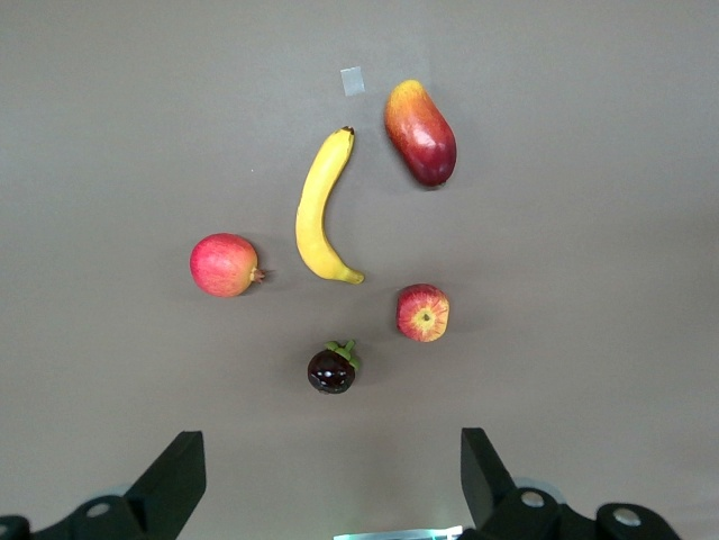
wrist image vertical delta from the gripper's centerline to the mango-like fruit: up by 19 centimeters
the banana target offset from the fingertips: left by 4 centimeters; up by 6 centimeters; forward by 37 centimeters
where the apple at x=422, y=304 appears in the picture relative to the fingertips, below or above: above
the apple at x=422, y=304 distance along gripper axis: 35 centimeters
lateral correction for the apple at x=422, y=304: right
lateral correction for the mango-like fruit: right
